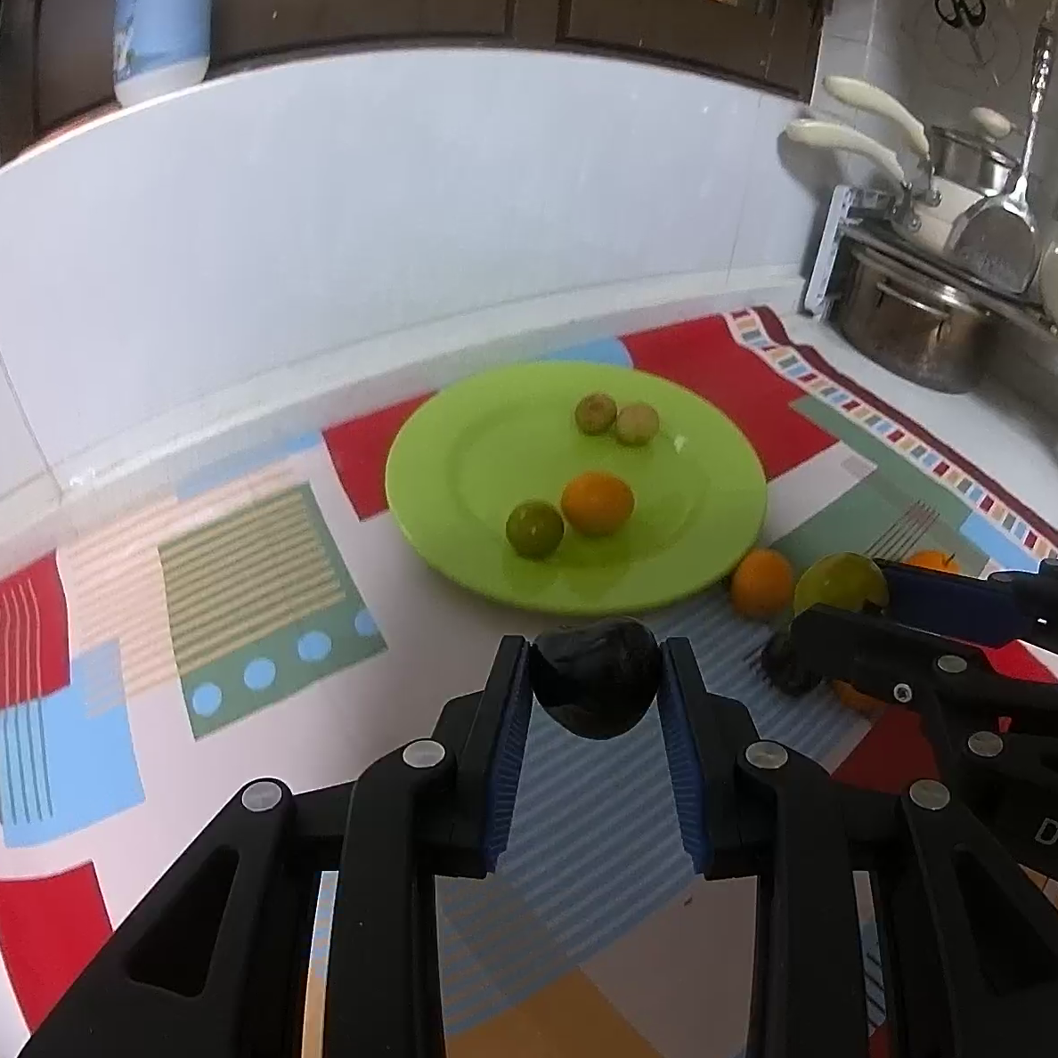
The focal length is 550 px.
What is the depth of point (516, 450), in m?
0.336
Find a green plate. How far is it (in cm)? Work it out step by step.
Position in the image: (493, 442)
Edges: (387, 466), (764, 510)
Size in pixels = sqrt((764 - 387)^2 + (510 - 466)^2) = 380 px
Physical size: about 21.4 cm
Depth = focal length * physical size / size in pixels = 550 * 21.4 / 380 = 31.0 cm
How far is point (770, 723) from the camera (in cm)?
22.2
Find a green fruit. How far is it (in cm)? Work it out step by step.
Position in the image: (533, 525)
Edges: (514, 549), (555, 508)
Size in pixels = sqrt((555 - 514)^2 + (549 - 508)^2) = 58 px
Physical size: about 2.8 cm
Depth = focal length * physical size / size in pixels = 550 * 2.8 / 58 = 26.6 cm
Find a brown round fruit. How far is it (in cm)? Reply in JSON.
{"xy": [598, 409], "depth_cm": 34.2}
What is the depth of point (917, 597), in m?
0.141
